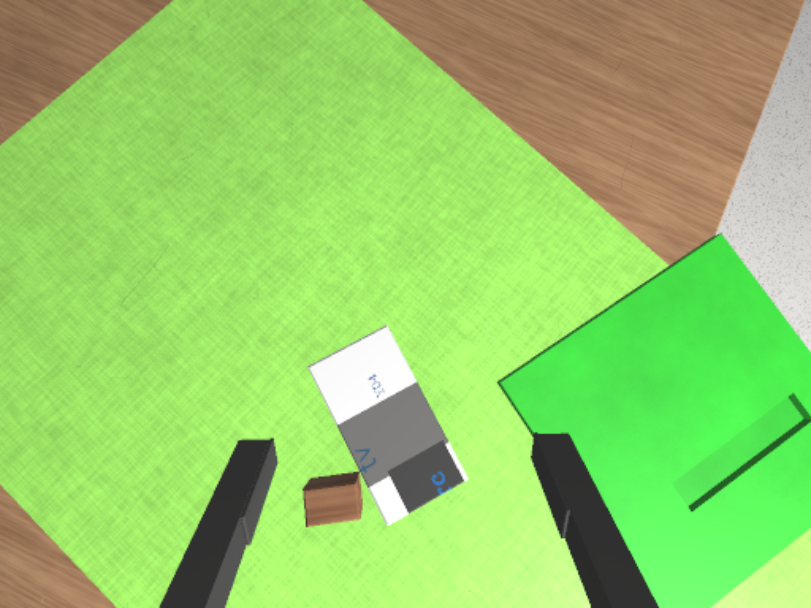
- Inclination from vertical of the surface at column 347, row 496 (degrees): 88
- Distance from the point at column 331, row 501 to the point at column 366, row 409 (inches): 4
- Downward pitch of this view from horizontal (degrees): 81
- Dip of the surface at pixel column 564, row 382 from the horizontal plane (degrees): 0
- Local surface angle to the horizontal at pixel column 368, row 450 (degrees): 0
